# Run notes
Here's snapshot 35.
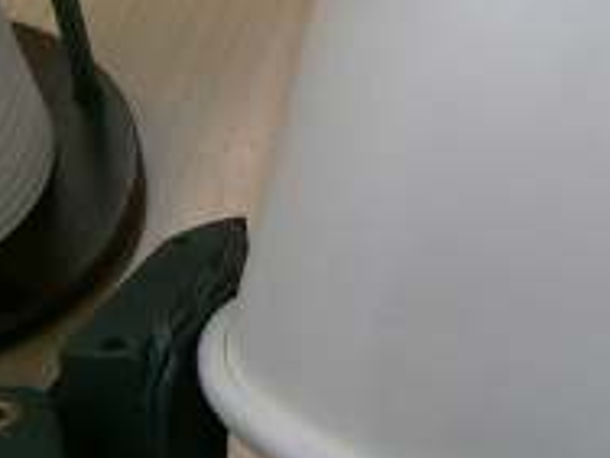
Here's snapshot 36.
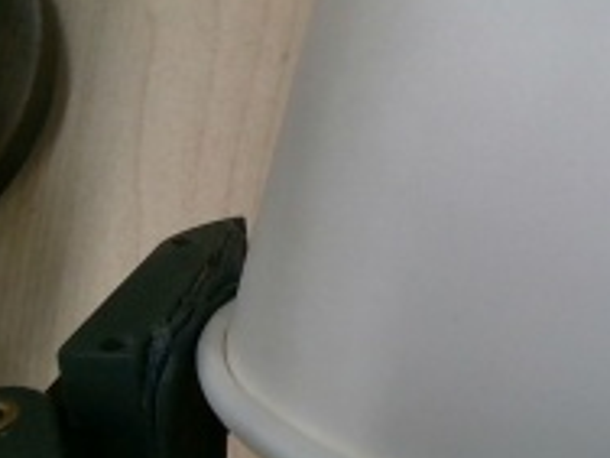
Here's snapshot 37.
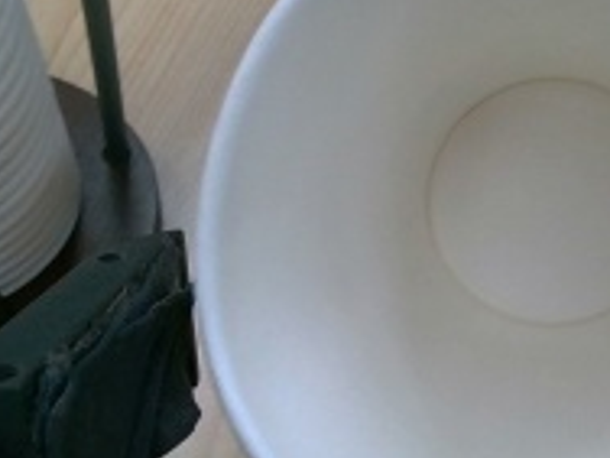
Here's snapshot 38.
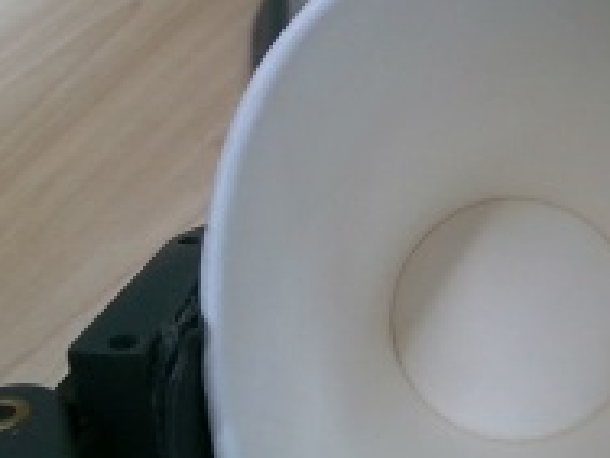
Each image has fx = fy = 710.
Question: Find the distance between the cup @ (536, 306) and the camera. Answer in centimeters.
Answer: I'd estimate 13.3 cm.

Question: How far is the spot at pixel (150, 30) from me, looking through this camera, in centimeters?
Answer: The camera is 25.0 cm from the spot at pixel (150, 30).

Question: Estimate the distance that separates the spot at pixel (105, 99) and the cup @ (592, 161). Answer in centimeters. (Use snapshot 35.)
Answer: Around 19.0 cm, point to point.

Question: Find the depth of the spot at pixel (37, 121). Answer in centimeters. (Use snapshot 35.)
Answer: 19.6 cm, roughly.

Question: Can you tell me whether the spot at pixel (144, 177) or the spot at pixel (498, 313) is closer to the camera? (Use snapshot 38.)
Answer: The spot at pixel (498, 313).

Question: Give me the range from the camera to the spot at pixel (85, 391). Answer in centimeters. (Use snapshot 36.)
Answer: It's 6.9 cm away.

